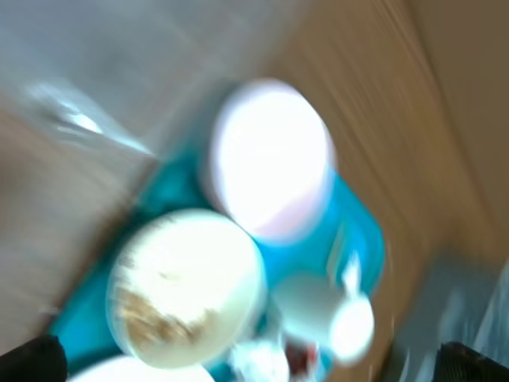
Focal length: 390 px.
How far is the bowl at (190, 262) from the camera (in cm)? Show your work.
True size ≈ 12.2 cm
Edge pixels: (108, 295), (264, 281)
Size in the image = √((264 − 108)² + (295 − 281)²) = 157 px
Distance = focal length × true size / size in the image = 390 × 12.2 / 157 = 30.3 cm
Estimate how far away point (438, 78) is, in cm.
51.9
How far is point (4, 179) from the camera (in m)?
0.240
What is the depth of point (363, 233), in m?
0.463
